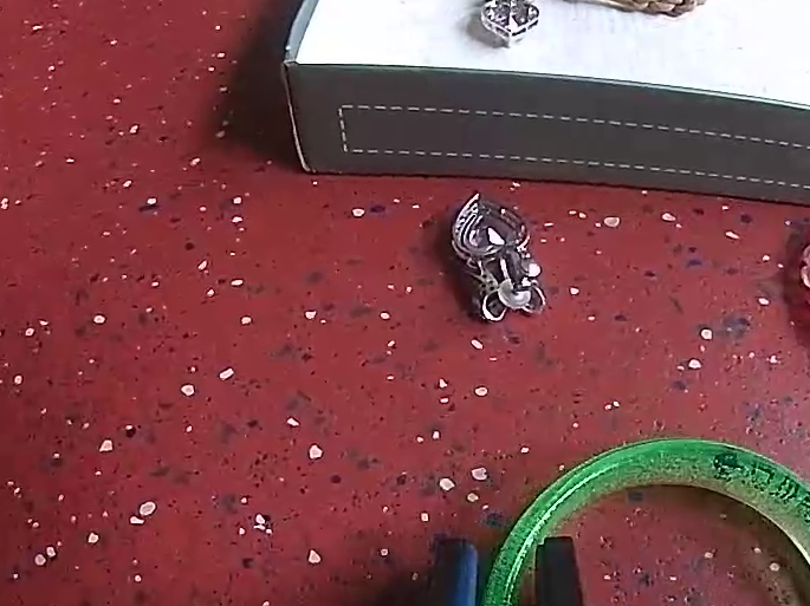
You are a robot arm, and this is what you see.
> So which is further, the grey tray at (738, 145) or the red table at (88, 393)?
Looks like the grey tray.
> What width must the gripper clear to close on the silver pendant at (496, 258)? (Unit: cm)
It measures about 1.7 cm.
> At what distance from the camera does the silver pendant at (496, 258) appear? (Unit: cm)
Close to 16.3 cm.
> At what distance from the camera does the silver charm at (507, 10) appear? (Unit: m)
Looks like 0.214 m.
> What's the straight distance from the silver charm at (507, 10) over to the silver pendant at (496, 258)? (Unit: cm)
Close to 10.4 cm.
